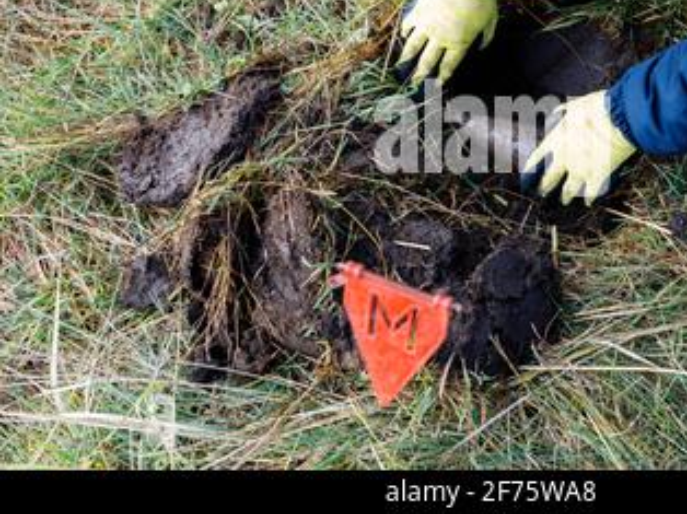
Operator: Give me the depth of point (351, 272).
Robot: 214.6 cm
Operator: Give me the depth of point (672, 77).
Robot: 212.2 cm
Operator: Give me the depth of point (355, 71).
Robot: 228.1 cm
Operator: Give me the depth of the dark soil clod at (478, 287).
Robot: 212.3 cm
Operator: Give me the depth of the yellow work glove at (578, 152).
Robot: 222.5 cm
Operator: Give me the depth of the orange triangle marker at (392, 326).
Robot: 210.2 cm
